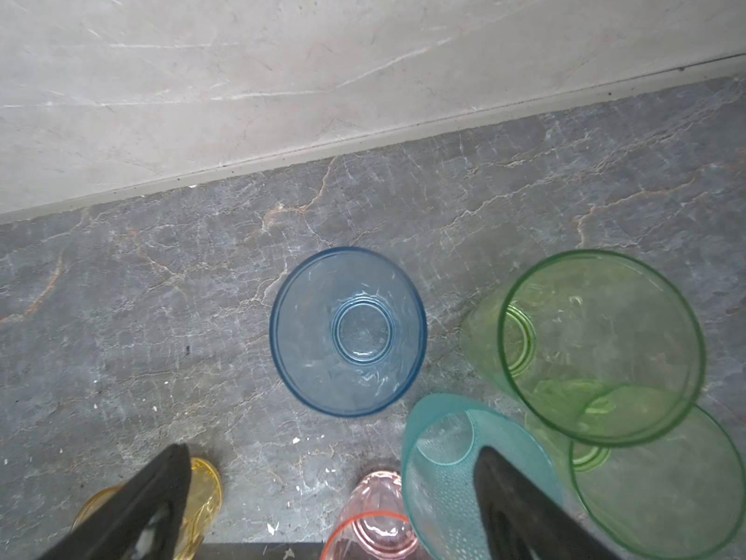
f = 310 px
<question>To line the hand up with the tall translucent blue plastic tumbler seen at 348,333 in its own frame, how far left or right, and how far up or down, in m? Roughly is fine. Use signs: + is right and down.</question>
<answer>(+0.02, +0.09)</answer>
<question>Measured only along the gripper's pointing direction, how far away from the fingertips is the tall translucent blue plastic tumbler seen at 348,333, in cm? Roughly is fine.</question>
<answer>19</answer>
